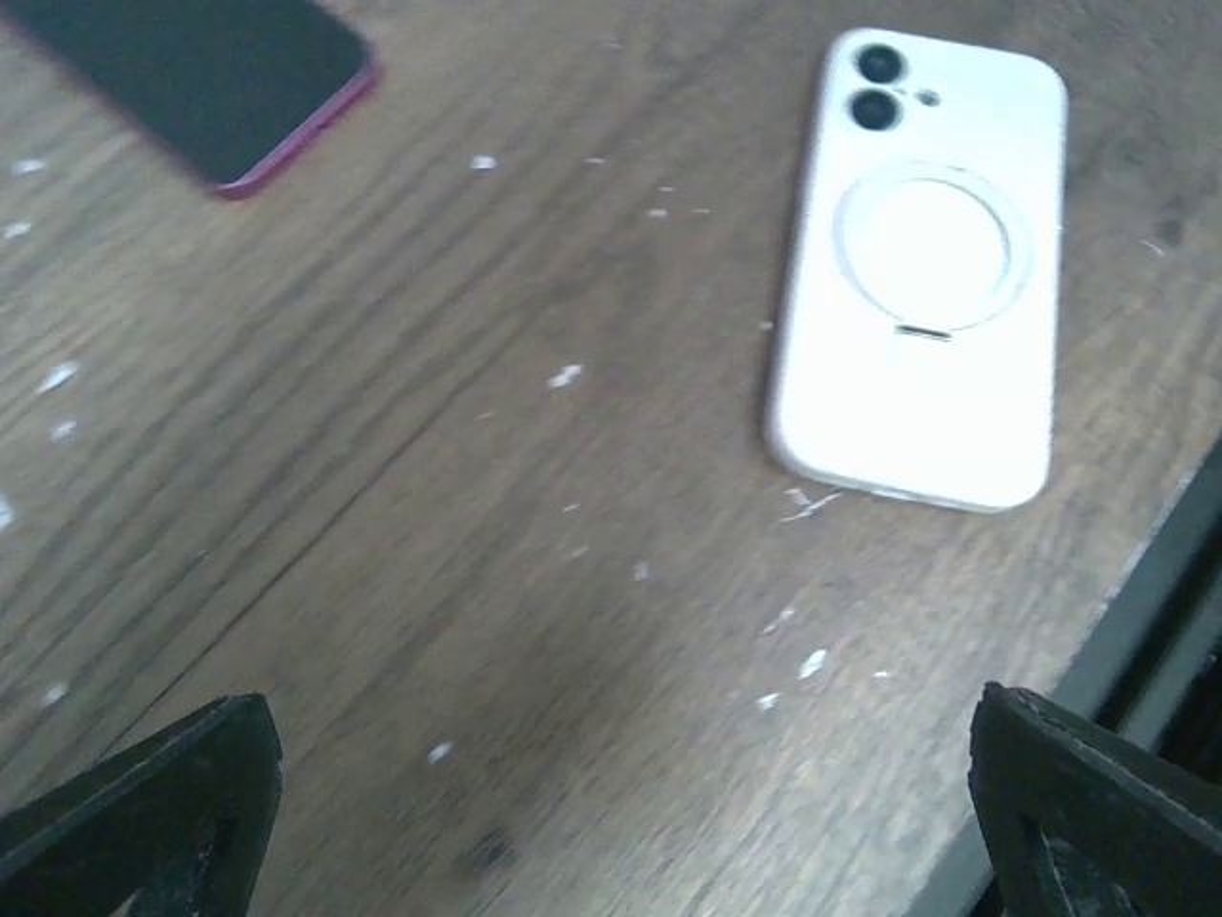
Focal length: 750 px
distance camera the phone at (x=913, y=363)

That's 208 millimetres.

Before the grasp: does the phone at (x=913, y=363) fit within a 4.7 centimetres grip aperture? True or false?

False.

